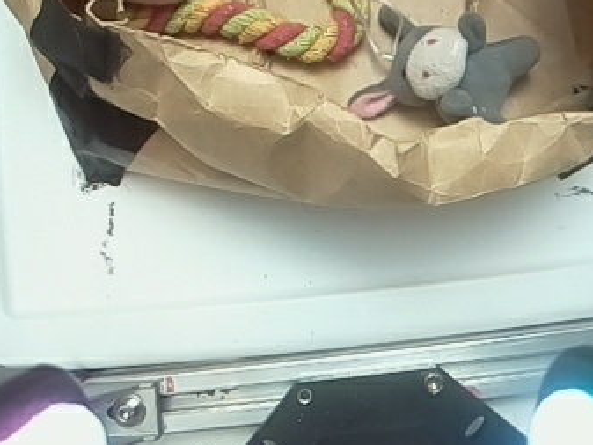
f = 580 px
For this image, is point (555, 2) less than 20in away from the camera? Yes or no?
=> yes
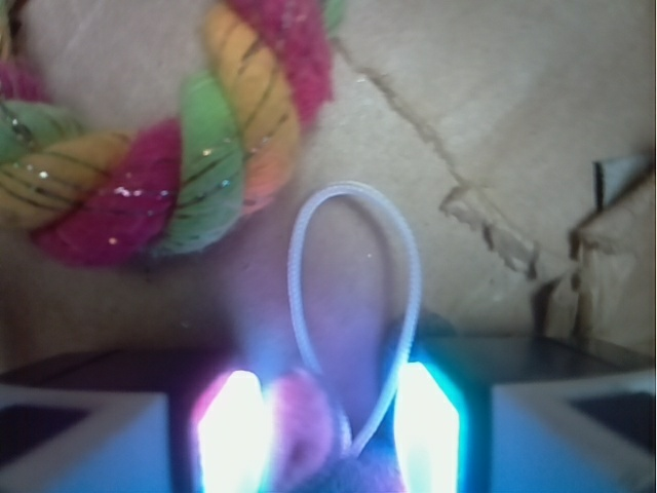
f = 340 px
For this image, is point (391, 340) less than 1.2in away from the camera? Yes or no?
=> no
